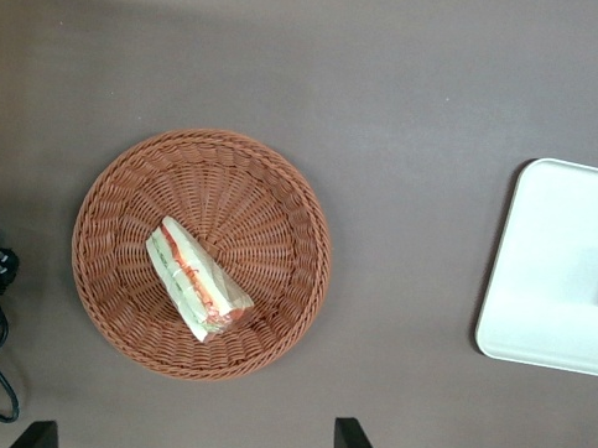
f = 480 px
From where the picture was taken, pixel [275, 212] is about 23.0 in away.
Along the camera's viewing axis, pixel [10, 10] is 21.0 in out.
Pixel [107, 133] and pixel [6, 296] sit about 9.5 in from each other.
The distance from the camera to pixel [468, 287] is 25.2 in.
